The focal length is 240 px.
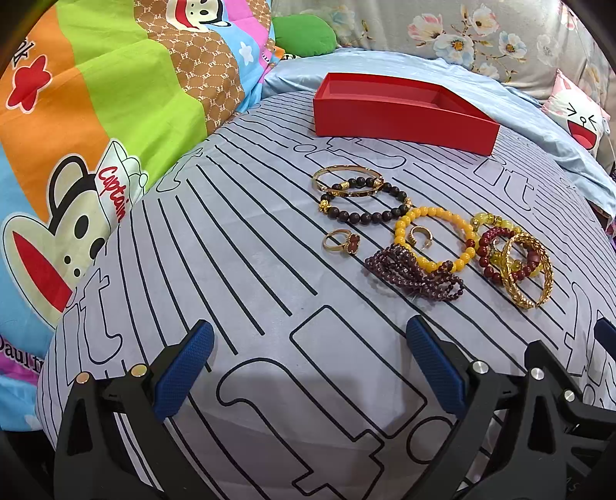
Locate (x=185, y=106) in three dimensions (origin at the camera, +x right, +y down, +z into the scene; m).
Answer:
(-0.182, -0.213, 0.269)

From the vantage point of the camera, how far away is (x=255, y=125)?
30.6cm

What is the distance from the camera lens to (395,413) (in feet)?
0.284

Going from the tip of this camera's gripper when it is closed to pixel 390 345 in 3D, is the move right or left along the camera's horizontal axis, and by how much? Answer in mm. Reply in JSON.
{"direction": "right", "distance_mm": 43}

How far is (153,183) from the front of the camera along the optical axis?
0.246 metres

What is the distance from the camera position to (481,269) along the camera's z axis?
0.435 ft

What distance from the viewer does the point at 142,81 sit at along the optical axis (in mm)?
205

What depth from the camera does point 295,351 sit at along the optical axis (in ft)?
0.372

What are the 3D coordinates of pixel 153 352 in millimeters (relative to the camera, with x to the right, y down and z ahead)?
(-92, 62, 110)

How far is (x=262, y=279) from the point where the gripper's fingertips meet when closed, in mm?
35

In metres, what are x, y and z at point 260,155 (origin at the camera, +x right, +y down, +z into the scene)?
(-0.053, -0.105, 0.245)

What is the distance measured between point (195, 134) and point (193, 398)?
0.333 metres

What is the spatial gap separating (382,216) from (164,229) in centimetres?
18.0

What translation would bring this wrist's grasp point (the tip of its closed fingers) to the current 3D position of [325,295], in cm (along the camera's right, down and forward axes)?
(1.0, -0.9, 0.2)

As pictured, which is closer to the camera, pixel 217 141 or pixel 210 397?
pixel 210 397

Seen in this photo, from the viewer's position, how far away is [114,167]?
0.205 meters

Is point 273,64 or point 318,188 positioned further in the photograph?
point 273,64

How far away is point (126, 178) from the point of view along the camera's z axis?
213 mm

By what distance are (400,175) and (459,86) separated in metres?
0.564

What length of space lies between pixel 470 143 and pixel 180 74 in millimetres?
432

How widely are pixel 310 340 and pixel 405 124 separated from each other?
249 millimetres

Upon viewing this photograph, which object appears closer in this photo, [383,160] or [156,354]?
[156,354]

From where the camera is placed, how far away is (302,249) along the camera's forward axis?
0.511ft

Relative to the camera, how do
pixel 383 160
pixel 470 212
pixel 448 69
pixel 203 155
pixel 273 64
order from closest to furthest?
1. pixel 470 212
2. pixel 383 160
3. pixel 203 155
4. pixel 273 64
5. pixel 448 69

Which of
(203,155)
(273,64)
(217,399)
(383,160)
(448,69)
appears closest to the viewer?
(217,399)

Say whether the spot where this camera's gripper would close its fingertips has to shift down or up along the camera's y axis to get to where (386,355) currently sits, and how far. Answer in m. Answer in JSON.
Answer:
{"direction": "down", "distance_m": 0.019}

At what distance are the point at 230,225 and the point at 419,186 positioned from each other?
0.165 metres
